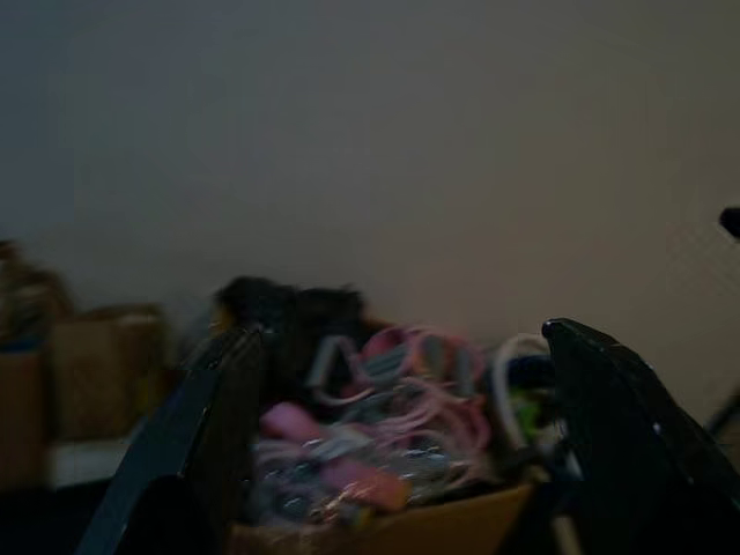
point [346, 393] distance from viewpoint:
77.3 centimetres.
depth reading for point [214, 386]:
8.0 centimetres.
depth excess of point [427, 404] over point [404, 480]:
10.0 centimetres.
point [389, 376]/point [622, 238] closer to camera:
Point [389, 376].
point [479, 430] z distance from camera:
78.7 centimetres.
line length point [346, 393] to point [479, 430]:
23.0 centimetres.
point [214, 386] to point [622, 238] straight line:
94.7 centimetres.
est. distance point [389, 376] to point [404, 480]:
16.2 centimetres.
